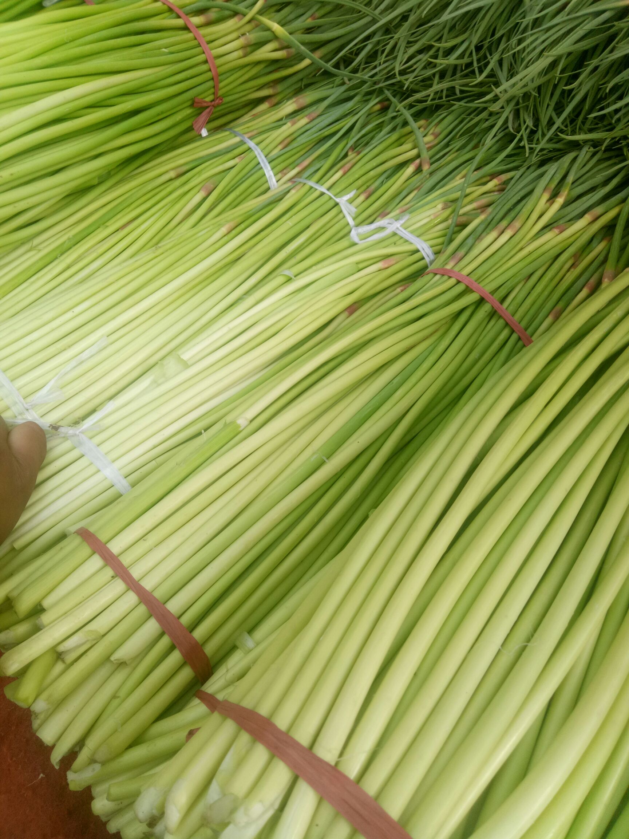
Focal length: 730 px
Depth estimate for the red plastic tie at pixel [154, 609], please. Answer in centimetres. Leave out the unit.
36.3
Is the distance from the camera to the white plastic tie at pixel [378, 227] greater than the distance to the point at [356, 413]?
Yes.
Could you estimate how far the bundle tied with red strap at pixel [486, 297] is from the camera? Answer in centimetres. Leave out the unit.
47.0
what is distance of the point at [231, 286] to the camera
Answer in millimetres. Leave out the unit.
490
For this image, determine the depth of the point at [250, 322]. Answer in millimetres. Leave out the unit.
465
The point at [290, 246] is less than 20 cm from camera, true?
No.
